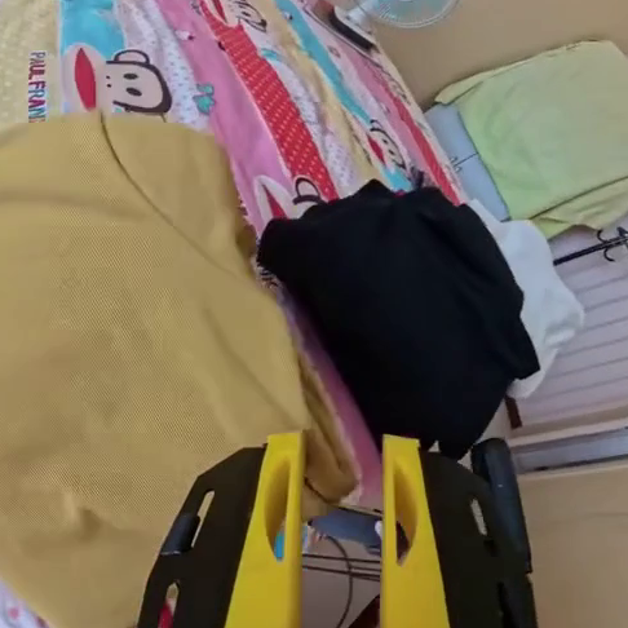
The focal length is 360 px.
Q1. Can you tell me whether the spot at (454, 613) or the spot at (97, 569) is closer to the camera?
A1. The spot at (454, 613)

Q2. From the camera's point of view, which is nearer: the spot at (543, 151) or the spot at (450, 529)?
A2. The spot at (450, 529)

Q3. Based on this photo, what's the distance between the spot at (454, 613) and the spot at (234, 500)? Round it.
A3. 6 centimetres

